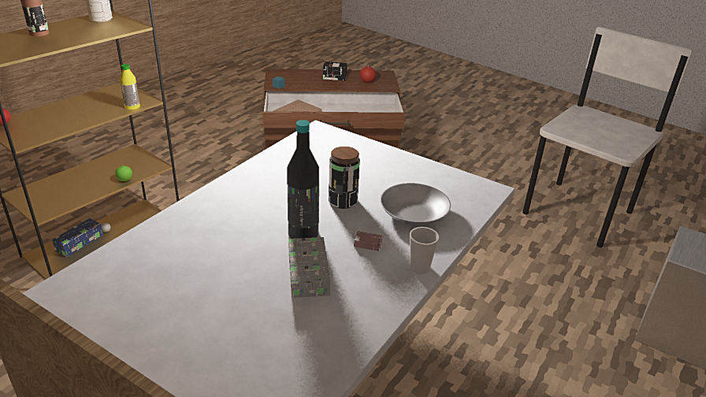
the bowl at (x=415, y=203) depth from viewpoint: 1.6 m
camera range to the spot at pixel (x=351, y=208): 1.6 m
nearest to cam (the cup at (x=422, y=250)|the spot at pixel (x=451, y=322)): The cup at (x=422, y=250)
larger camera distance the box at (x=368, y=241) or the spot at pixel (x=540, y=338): The spot at pixel (x=540, y=338)
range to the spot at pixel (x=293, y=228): 1.5 m
